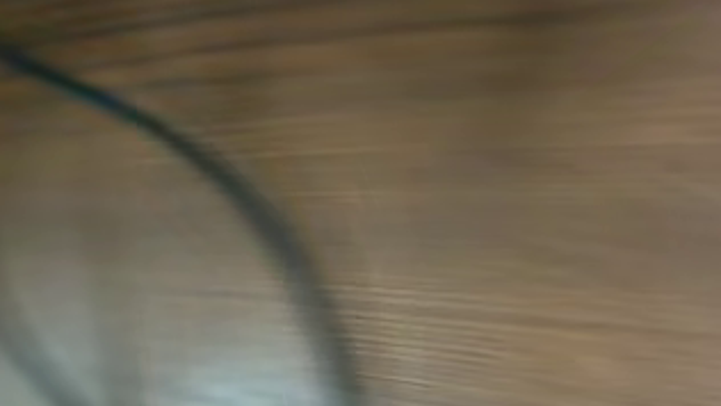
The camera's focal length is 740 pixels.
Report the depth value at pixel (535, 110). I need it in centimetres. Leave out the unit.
18.1

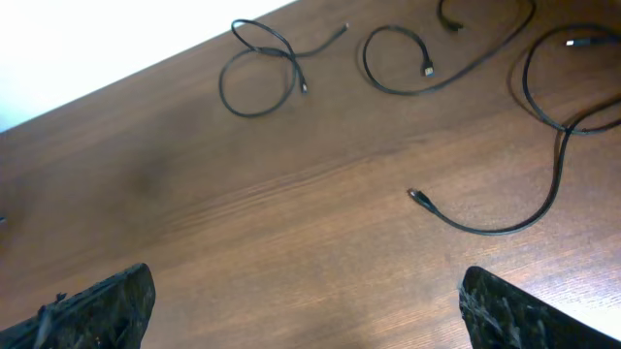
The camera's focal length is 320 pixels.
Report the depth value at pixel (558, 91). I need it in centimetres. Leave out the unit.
48.4

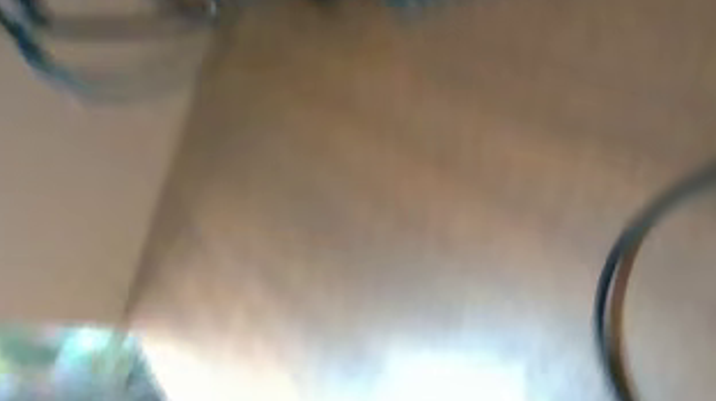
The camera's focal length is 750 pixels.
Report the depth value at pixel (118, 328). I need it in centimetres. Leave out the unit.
94.7

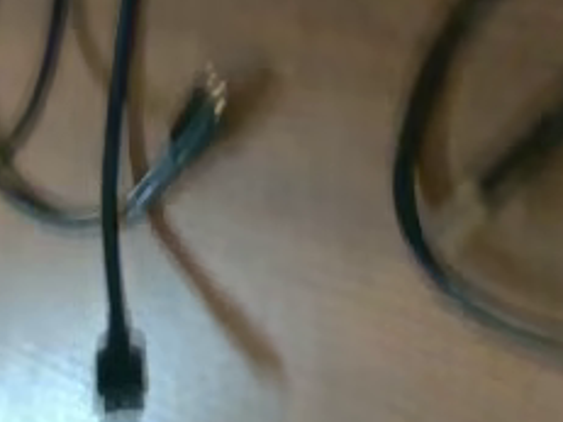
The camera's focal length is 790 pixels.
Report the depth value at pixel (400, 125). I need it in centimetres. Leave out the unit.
22.0

